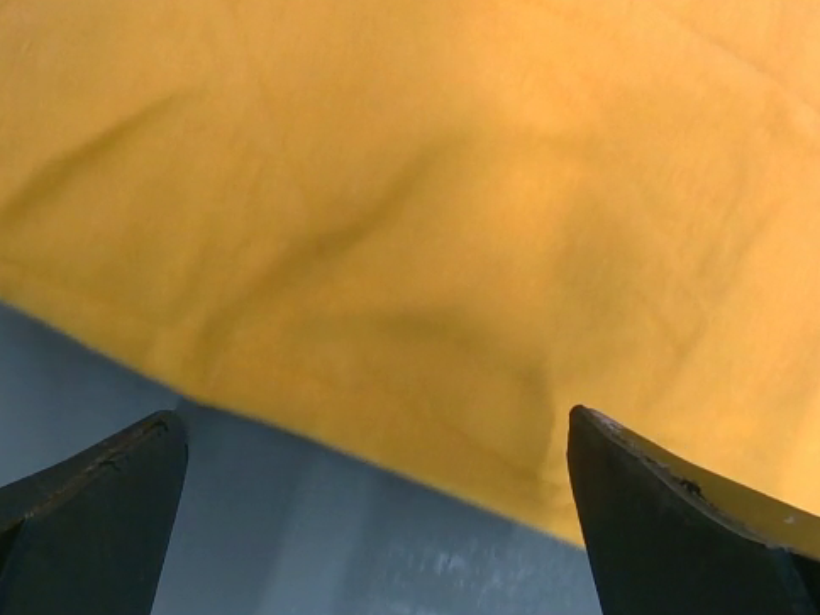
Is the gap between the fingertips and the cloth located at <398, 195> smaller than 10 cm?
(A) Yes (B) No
A
